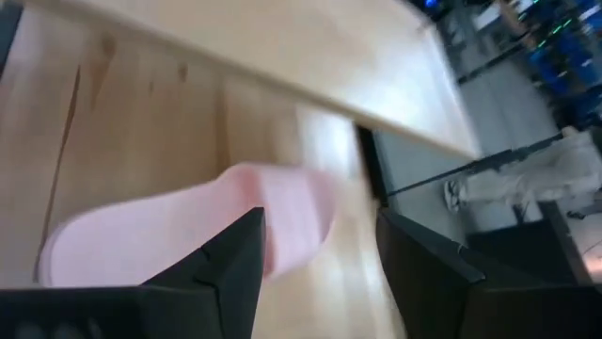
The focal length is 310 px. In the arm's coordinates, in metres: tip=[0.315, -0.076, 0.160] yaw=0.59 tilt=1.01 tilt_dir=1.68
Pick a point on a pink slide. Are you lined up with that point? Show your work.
Pink slide: at (179, 234)
Where the gripper would land, going straight down: (177, 279)
Offset right in the picture: about -0.004 m
Offset up in the picture: about 0.034 m
Picture right, in the arm's axes = (cos(yaw), sin(yaw)) = (cos(0.59), sin(0.59)) = (0.831, 0.556)
Picture up, in the arm's axes = (-sin(yaw), cos(yaw)) = (-0.556, 0.831)
Move = offset right * picture right + offset up * picture up = -0.004 * (0.831, 0.556) + 0.034 * (-0.556, 0.831) = (-0.022, 0.026) m
Target = tip + move = (0.315, -0.076) + (-0.022, 0.026) = (0.293, -0.050) m
Length of the move = sqrt((-0.022)^2 + 0.026^2) = 0.034 m
Lined up (within 0.02 m)? 0.034 >= 0.02, so no
